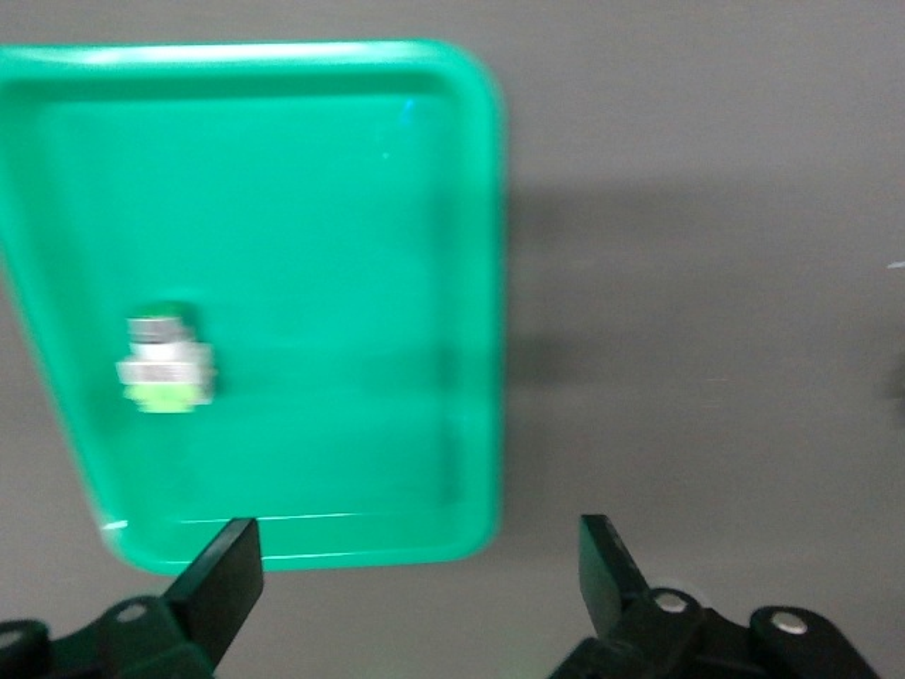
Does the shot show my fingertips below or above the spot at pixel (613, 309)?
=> In the shot, the fingertips are below the spot at pixel (613, 309).
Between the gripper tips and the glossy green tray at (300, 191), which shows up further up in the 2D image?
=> In the 2D image, the glossy green tray at (300, 191) appears further up.
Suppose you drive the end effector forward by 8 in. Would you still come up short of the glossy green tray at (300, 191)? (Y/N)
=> N
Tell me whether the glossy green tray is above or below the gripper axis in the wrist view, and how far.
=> A correction of 5.4 in up.
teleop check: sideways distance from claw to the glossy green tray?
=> 3.1 in left.
